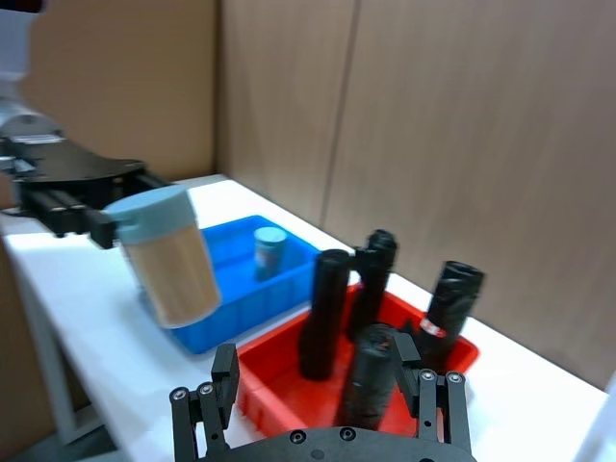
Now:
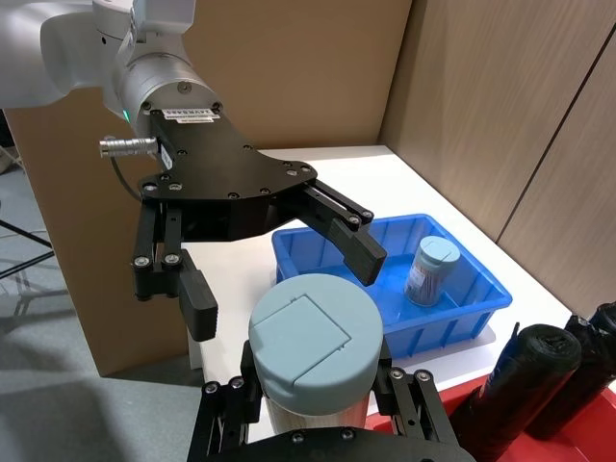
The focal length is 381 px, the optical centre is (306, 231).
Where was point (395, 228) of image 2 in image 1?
[235, 231]
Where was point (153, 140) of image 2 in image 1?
[9, 157]
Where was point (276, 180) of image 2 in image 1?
[117, 168]
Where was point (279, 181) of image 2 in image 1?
[119, 169]
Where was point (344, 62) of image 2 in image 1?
[166, 106]
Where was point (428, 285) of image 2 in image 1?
[270, 265]
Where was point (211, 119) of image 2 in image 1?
[55, 140]
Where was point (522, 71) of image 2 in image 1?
[304, 99]
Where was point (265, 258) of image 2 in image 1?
[125, 279]
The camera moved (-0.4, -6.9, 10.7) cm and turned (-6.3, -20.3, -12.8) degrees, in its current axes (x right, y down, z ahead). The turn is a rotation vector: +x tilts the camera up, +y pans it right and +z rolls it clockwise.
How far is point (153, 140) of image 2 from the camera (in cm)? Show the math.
In image 1: (9, 157)
Lens distortion: small
Without the rotation = (9, 157) rotated by (6.3, 20.3, 12.8) degrees = (202, 87)
Parallax in y = 87 - 140 = -53 px
Pixels from centre = 87 - 231 = -144 px
Depth = (focal length * move down - pixels from centre * move ahead) / parallax = (381 * (-6.9) - (-144) * 10.7) / (-53) = (-2628.9 - (-1540.8)) / (-53) = -1088.1 / (-53) = 20.5 cm
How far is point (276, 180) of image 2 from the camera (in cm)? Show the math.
In image 1: (117, 168)
Lens distortion: small
Without the rotation = (117, 168) rotated by (6.3, 20.3, 12.8) degrees = (283, 109)
Parallax in y = 109 - 180 = -71 px
Pixels from centre = 109 - 231 = -122 px
Depth = (focal length * move down - pixels from centre * move ahead) / parallax = (381 * (-6.9) - (-122) * 10.7) / (-71) = (-2628.9 - (-1305.4)) / (-71) = -1323.5 / (-71) = 18.6 cm
